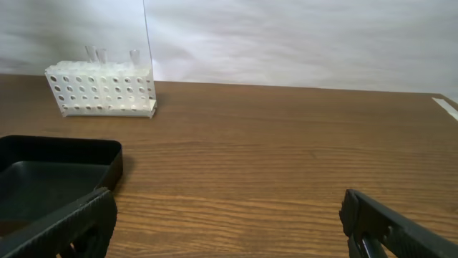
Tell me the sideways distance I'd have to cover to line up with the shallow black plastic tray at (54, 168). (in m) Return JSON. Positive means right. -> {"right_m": -0.26}
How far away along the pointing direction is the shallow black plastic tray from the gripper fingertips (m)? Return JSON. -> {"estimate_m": 0.20}
